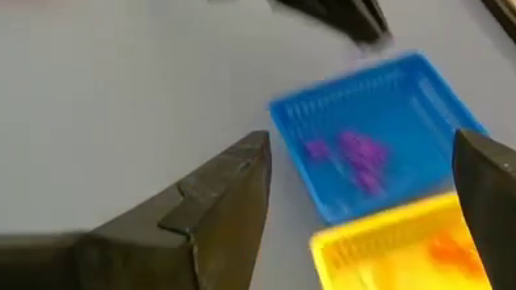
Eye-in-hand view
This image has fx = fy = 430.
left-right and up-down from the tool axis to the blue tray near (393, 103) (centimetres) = 6.0 right / 10.8 down
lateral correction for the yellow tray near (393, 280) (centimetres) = 4.4 right
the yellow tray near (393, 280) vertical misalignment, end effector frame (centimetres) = 19.5 down
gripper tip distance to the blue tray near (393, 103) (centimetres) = 31.2
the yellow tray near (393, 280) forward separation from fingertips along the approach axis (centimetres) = 15.1
